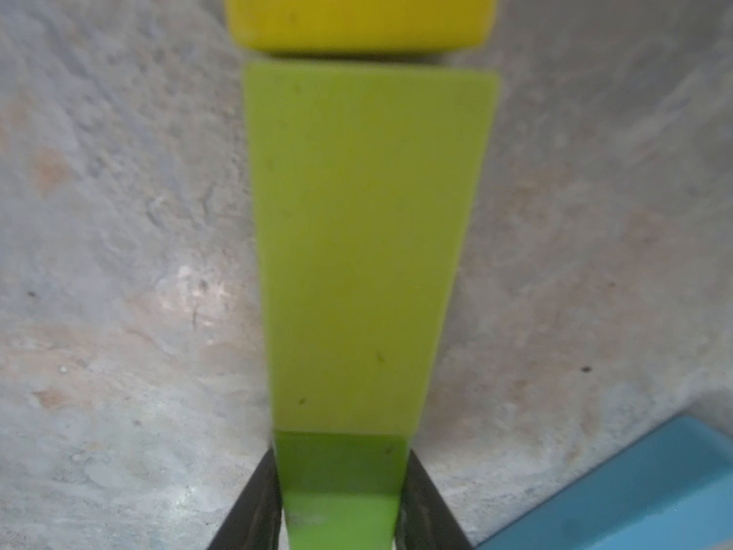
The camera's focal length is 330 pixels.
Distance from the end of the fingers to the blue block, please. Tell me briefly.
Approximately 0.085 m.
